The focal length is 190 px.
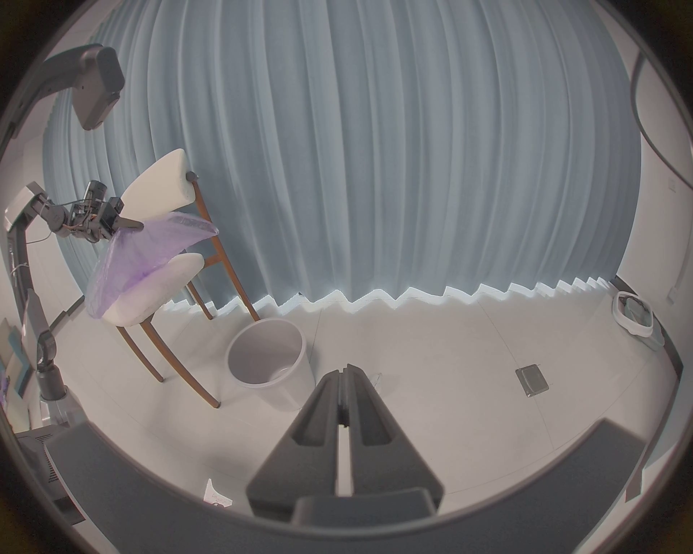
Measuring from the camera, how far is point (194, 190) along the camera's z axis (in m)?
0.510

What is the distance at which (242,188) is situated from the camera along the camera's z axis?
0.637m

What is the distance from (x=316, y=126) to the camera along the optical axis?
548 mm

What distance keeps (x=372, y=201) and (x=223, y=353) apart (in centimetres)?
86.2

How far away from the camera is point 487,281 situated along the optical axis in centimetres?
83.8

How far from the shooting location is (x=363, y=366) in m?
0.641

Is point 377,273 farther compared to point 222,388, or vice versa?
point 377,273

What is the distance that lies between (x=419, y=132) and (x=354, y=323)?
77.6 cm

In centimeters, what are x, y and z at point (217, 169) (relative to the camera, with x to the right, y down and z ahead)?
(-53.8, -45.1, 62.4)

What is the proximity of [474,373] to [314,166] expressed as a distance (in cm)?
96.4

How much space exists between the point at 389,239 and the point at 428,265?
0.762 feet

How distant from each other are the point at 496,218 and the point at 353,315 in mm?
771

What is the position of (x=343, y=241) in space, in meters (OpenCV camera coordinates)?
(-0.012, -0.152, 0.782)

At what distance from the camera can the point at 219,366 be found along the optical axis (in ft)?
1.984

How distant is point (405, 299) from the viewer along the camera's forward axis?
916 millimetres

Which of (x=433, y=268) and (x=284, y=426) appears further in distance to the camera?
(x=433, y=268)

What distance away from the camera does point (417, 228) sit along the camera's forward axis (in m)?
0.718

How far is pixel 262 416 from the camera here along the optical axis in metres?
0.469

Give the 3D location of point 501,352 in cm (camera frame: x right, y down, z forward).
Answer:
(63.3, 30.6, 59.4)

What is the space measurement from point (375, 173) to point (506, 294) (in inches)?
38.43

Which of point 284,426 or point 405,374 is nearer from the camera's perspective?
point 284,426
